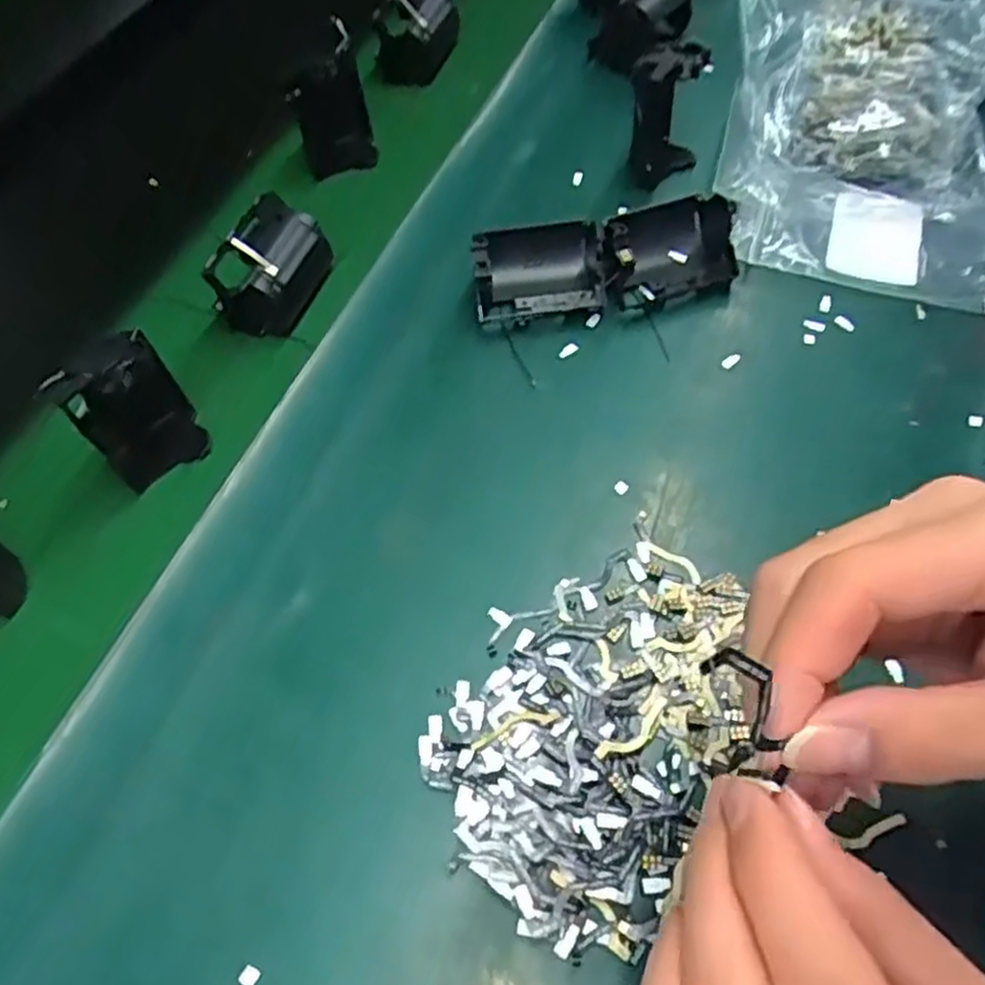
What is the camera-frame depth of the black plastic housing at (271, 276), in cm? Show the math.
Opposite edges: (312, 216), (231, 329)
Actual size parallel to the image plane ≈ 8.0 cm
Apparent size = √((312 - 231)² + (329 - 216)²) = 139 px
Focal length ≈ 750 px
Distance from the camera = focal length · actual size / apparent size = 750 · 8.0 / 139 = 43.2 cm
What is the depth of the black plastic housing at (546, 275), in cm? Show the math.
Opposite edges: (473, 282), (602, 266)
Actual size parallel to the image plane ≈ 7.3 cm
Apparent size = √((602 - 473)² + (282 - 266)²) = 130 px
Distance from the camera = focal length · actual size / apparent size = 750 · 7.3 / 130 = 42.1 cm
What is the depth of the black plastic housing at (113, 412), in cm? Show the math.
Opposite edges: (93, 340), (190, 463)
Actual size parallel to the image plane ≈ 7.7 cm
Apparent size = √((190 - 93)² + (463 - 340)²) = 157 px
Distance from the camera = focal length · actual size / apparent size = 750 · 7.7 / 157 = 36.8 cm
